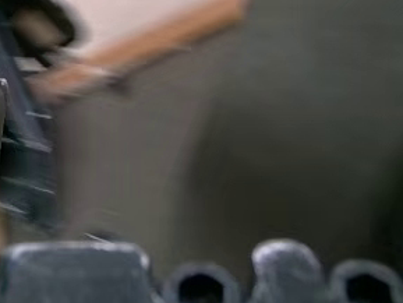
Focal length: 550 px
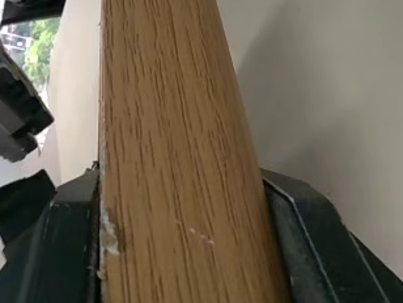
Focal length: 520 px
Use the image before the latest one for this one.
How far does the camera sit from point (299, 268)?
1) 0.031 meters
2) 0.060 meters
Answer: 2
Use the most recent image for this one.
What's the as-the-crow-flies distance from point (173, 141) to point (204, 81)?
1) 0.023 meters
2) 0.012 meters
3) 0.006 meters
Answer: 1
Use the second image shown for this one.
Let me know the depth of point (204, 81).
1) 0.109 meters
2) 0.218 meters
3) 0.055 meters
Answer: 1
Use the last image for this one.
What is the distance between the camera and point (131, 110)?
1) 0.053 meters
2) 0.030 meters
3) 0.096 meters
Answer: 3
